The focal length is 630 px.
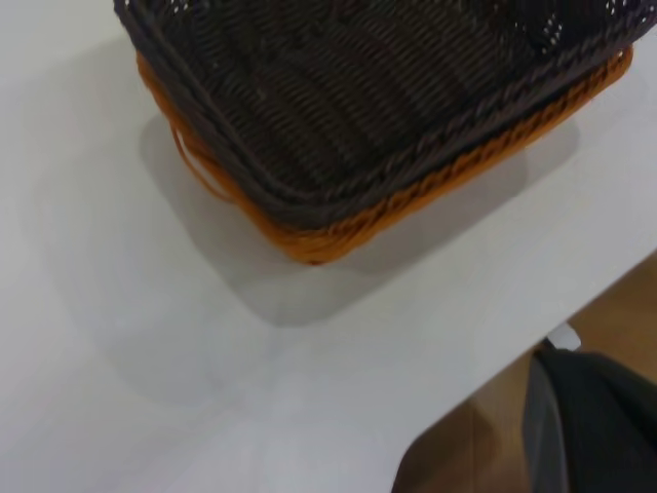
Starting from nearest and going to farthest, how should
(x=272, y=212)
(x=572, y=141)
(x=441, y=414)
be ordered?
(x=272, y=212) → (x=441, y=414) → (x=572, y=141)

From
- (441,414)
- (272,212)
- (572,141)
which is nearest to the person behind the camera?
(272,212)

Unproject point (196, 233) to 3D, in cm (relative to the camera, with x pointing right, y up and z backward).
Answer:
(-9.7, 1.4, -44.0)

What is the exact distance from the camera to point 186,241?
1.431 ft

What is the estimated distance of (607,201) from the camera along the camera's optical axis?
0.487 metres

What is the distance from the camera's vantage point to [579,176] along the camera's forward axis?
0.496 metres

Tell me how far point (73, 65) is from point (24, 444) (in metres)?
0.287

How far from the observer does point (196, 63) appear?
0.437 m

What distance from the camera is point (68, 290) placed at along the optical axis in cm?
41.3

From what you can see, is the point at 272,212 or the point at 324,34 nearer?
the point at 272,212

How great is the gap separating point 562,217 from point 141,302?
310 mm

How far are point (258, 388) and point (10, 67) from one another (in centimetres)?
31.6

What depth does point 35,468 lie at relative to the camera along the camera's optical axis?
14.29 inches

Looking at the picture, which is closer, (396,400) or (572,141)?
(396,400)

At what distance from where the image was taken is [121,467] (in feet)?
1.206

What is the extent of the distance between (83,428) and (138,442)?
0.108ft

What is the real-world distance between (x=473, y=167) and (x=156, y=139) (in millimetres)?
242

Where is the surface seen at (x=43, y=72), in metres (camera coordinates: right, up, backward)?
(-0.223, 0.139, -0.487)

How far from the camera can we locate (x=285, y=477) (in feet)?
1.225

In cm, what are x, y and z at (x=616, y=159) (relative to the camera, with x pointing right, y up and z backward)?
(22.4, 7.5, -50.6)

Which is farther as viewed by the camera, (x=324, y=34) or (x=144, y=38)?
(x=324, y=34)

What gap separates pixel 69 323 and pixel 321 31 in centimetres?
27.4

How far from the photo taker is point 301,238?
0.331 m
